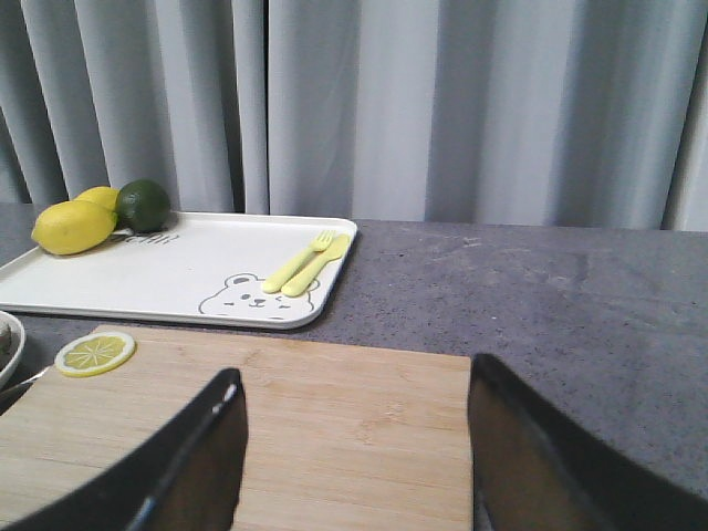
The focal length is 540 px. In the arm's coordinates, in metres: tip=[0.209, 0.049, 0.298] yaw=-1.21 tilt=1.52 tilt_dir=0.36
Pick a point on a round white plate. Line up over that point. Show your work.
Round white plate: at (20, 334)
Where the gripper would land: below the image
Gap right in the image ≈ -0.284 m
Gap up in the image ≈ 0.289 m
Image right, in the arm's axes = (cos(yaw), sin(yaw)) = (cos(-1.21), sin(-1.21)) = (0.353, -0.936)
Image up, in the arm's axes = (-sin(yaw), cos(yaw)) = (0.936, 0.353)
Move = gap right × image right + gap up × image up = -0.284 × (0.353, -0.936) + 0.289 × (0.936, 0.353) = (0.170, 0.368) m
Target = tip + move = (0.209, 0.049) + (0.170, 0.368) = (0.379, 0.417) m
Distance to move = √(0.170² + 0.368²) = 0.405 m
Lined up before the move (within 0.02 m)? 0.405 ≥ 0.02, so no
